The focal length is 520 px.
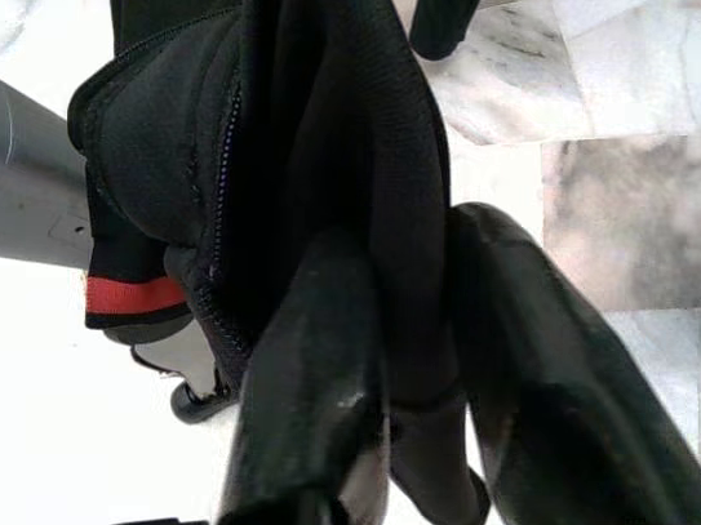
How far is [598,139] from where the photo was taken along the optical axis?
820 millimetres

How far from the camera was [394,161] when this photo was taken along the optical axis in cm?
6.9

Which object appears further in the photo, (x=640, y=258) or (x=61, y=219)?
(x=640, y=258)

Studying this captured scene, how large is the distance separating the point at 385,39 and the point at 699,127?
952mm

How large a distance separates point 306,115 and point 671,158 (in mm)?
892

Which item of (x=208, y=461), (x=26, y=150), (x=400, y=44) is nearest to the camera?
(x=400, y=44)

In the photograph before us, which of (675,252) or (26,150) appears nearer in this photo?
(26,150)

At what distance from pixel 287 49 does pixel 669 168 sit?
885mm

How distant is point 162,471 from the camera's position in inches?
27.11

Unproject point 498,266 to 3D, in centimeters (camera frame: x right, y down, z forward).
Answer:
(1.9, 0.0, 6.7)

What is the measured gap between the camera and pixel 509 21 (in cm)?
91.4

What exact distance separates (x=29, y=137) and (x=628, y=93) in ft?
2.883

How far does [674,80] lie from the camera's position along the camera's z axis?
0.851 m

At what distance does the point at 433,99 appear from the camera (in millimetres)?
70

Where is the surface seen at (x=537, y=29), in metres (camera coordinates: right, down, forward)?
(0.330, -0.412, 0.905)

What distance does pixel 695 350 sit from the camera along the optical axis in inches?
27.28

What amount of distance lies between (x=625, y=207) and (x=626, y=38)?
0.331 m

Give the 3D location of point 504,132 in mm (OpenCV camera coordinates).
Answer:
(250, -212, 839)

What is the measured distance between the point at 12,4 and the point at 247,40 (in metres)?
1.254

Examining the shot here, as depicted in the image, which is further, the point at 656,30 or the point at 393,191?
the point at 656,30

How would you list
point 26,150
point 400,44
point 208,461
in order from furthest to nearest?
1. point 208,461
2. point 26,150
3. point 400,44

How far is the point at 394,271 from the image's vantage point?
0.075 m

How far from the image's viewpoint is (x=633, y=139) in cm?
81.6
